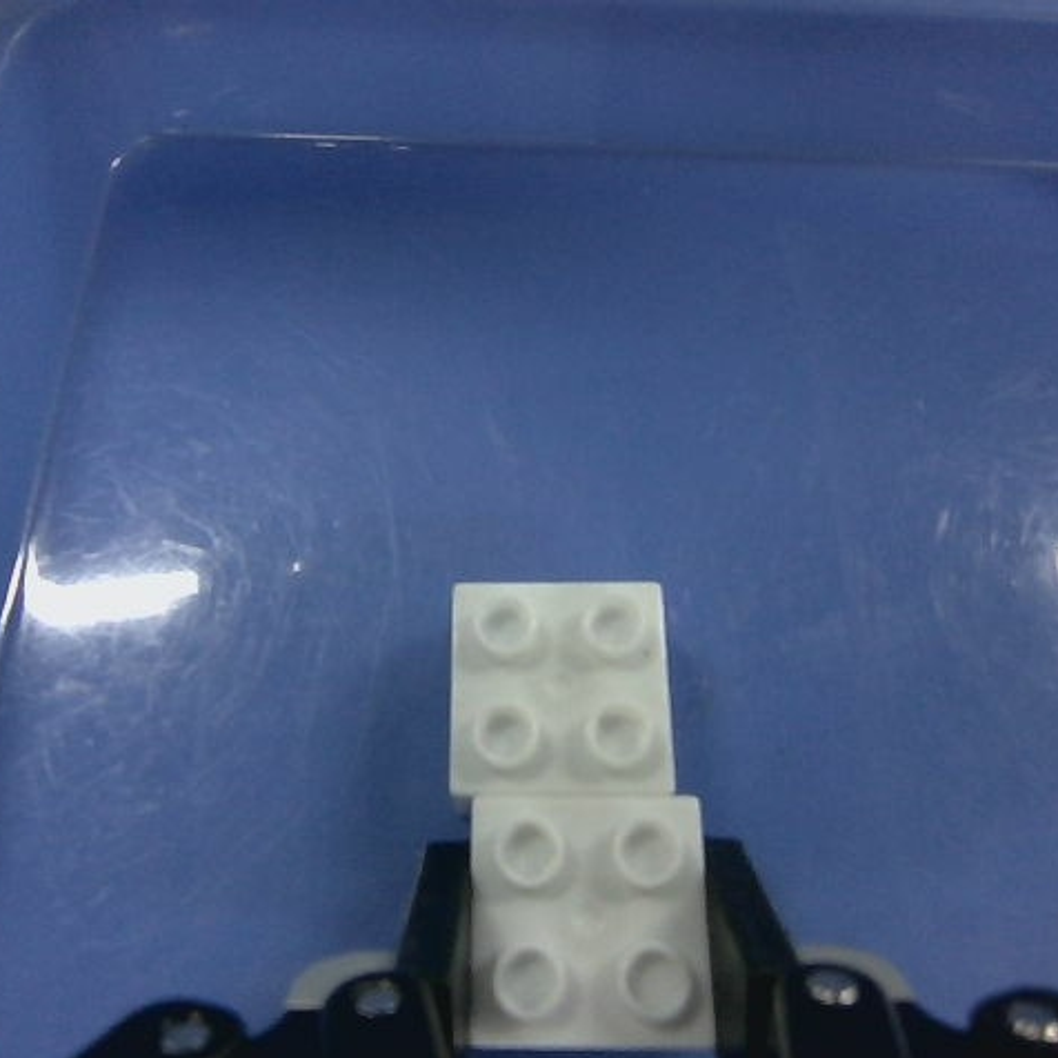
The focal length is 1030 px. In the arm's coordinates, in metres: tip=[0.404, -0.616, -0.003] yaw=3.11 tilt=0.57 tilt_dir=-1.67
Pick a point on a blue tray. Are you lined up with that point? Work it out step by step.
Blue tray: at (265, 323)
Where the gripper would land: (580, 905)
Error right in the image ≈ -0.056 m
Error up in the image ≈ 0.106 m
Image right, in the arm's axes = (cos(yaw), sin(yaw)) = (cos(3.11), sin(3.11)) = (-1.000, 0.032)
Image up, in the arm's axes = (-sin(yaw), cos(yaw)) = (-0.032, -1.000)
Move = error right × image right + error up × image up = -0.056 × (-1.000, 0.032) + 0.106 × (-0.032, -1.000) = (0.053, -0.108) m
Goal = tip + move = (0.404, -0.616) + (0.053, -0.108) = (0.457, -0.724) m
Distance to move = √(0.053² + (-0.108)²) = 0.120 m
Lined up (within 0.02 m)? 0.120 ≥ 0.02, so no
